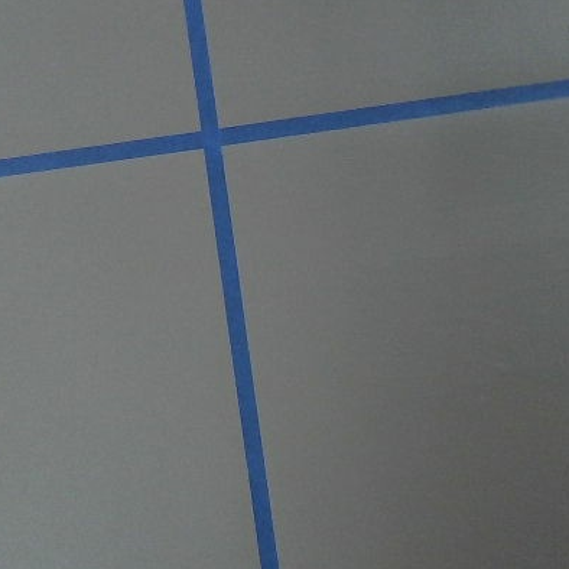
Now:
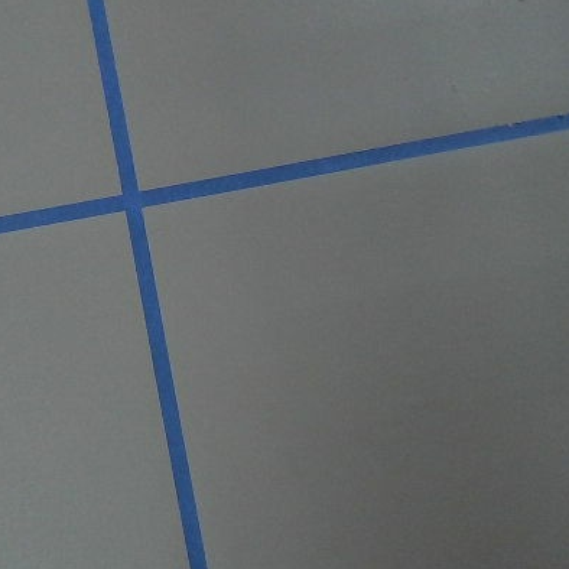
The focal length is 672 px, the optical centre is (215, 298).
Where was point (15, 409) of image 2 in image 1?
[79, 353]
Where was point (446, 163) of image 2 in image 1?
[555, 112]
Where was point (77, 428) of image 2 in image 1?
[142, 376]
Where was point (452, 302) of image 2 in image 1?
[552, 263]
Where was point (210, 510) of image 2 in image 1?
[278, 469]
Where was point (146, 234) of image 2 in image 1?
[224, 175]
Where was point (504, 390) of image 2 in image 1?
out of view
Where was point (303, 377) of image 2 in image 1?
[385, 336]
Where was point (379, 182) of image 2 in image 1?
[479, 129]
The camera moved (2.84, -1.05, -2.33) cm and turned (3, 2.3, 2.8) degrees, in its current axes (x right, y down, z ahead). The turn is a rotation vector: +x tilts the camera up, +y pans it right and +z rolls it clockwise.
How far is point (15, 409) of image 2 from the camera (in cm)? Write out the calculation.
In image 1: (79, 353)
Lens distortion: small
With the camera's turn undone = (79, 353) rotated by (-3, -2.3, -2.8) degrees = (54, 397)
Disparity in x = 54 - 15 = 39 px
Pixels from centre = 54 - 215 = -161 px
Depth = (focal length · move right - pixels from centre · move ahead) / disparity = (672 · 2.84 - (-161) · (-2.33)) / 39 = (1908.48 - 375.13) / 39 = 1533.35 / 39 = 39.3 cm
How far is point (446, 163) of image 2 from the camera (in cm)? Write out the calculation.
In image 1: (555, 112)
Lens distortion: small
With the camera's turn undone = (555, 112) rotated by (-3, -2.3, -2.8) degrees = (509, 137)
Disparity in x = 509 - 446 = 63 px
Pixels from centre = 509 - 215 = 294 px
Depth = (focal length · move right - pixels from centre · move ahead) / disparity = (672 · 2.84 - 294 · (-2.33)) / 63 = (1908.48 - (-685.02)) / 63 = 2593.5 / 63 = 41.2 cm
